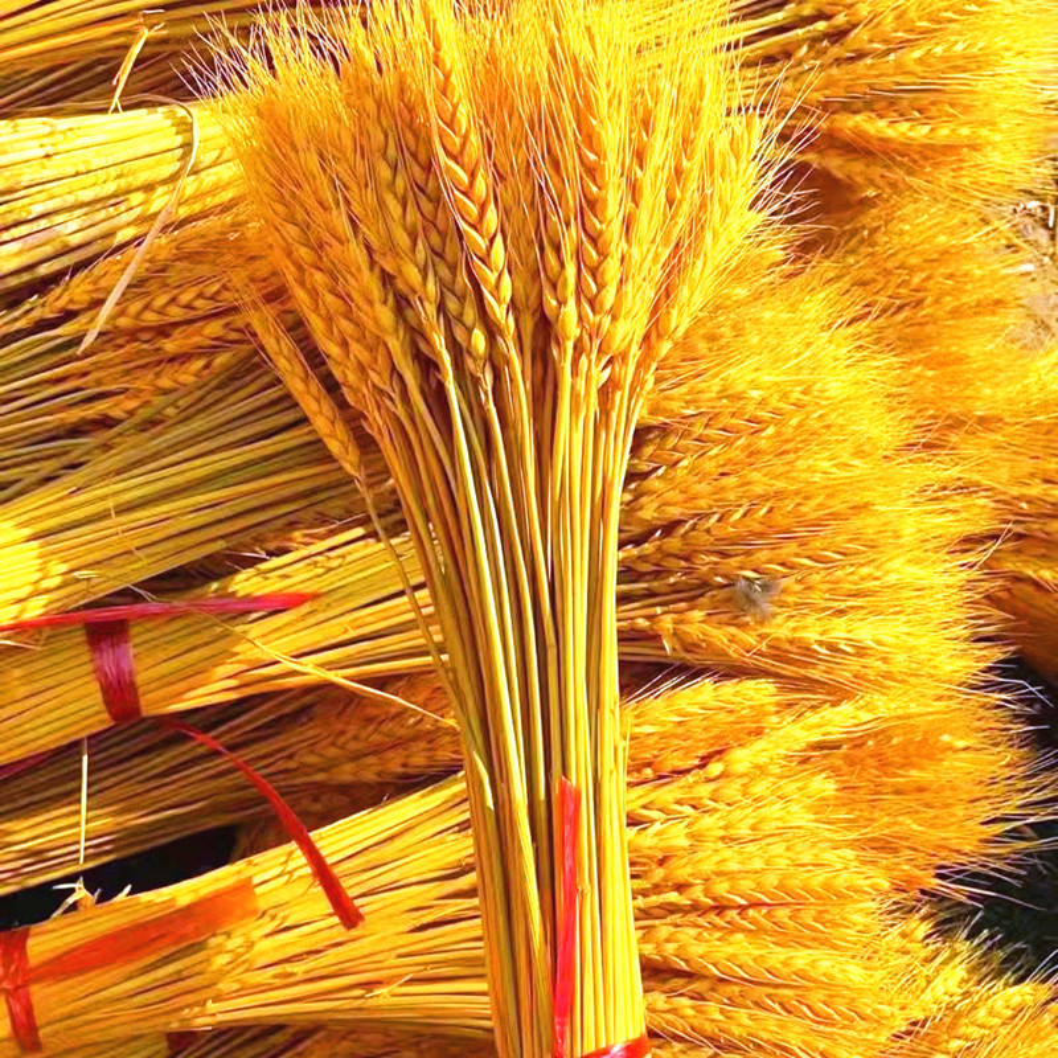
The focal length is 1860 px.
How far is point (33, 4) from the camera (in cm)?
74.7
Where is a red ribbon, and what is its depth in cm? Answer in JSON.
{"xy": [290, 825], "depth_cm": 73.1}
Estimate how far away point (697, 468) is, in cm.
75.3
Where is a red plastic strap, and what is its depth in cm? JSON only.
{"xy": [154, 934], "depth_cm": 74.2}
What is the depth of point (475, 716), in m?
0.662
